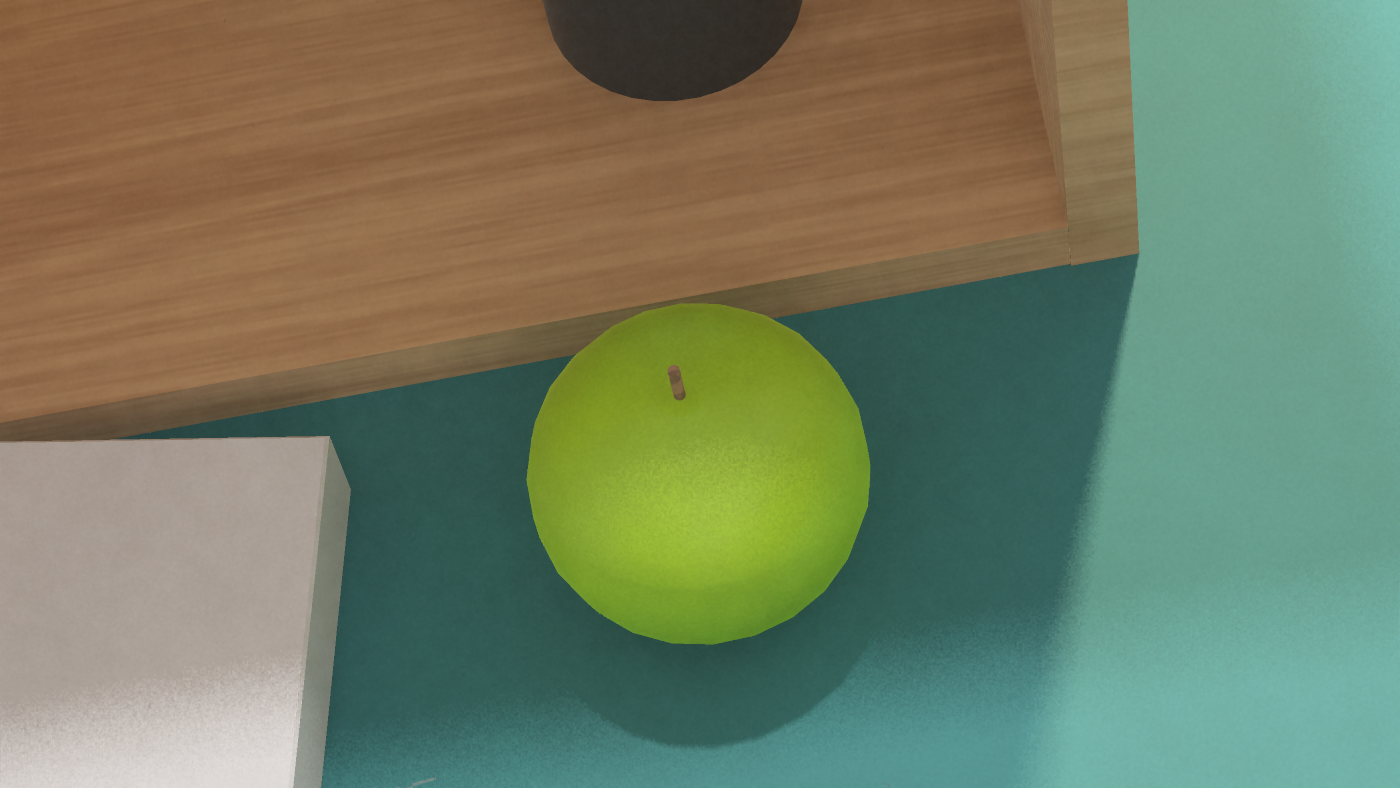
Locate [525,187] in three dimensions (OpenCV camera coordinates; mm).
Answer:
(-39, -47, 927)

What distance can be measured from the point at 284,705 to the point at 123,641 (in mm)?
39

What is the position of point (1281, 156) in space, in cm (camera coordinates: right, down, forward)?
(13.1, -5.4, 92.5)

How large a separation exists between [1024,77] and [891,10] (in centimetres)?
3.6

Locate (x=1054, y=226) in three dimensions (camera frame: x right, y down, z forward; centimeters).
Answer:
(7.8, -3.7, 90.5)

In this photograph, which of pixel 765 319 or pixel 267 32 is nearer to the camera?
pixel 765 319

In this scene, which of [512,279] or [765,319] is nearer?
[765,319]

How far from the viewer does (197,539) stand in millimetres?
879

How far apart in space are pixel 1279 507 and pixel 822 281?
113 millimetres

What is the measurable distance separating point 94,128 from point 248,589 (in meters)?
0.136

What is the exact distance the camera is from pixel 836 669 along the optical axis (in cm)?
87.5

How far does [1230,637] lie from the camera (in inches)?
34.16

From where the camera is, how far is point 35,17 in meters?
0.967

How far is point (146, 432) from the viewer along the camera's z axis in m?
0.924

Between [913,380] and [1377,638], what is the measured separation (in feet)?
0.388

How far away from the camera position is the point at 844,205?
91.4cm

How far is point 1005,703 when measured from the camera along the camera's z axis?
0.866 metres

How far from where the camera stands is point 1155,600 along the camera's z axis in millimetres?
874

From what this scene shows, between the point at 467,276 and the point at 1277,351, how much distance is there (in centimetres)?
18.0

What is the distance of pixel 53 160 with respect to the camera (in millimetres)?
946

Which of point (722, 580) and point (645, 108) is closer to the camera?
point (722, 580)
